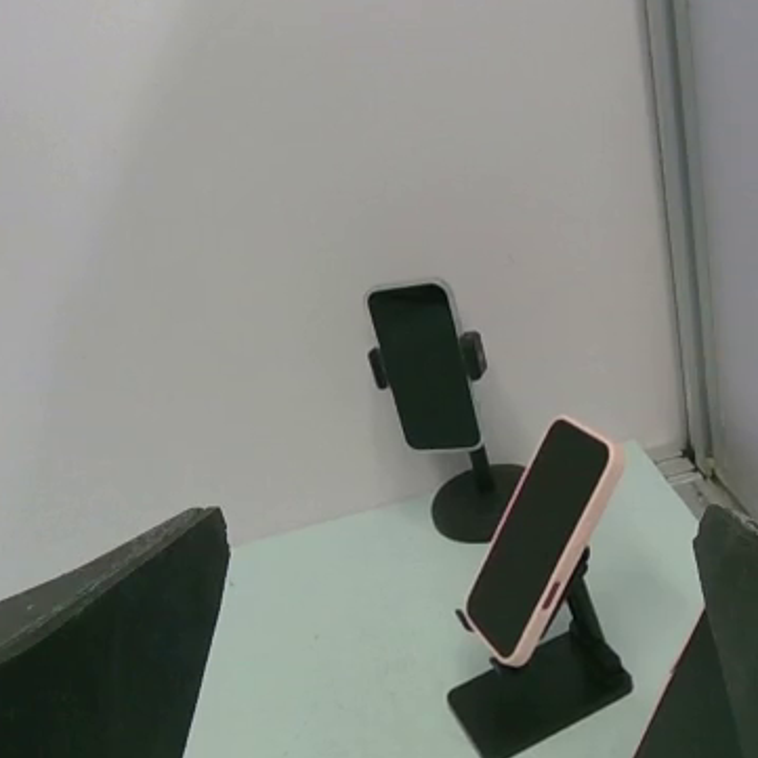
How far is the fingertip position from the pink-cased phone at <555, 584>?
34.1 cm
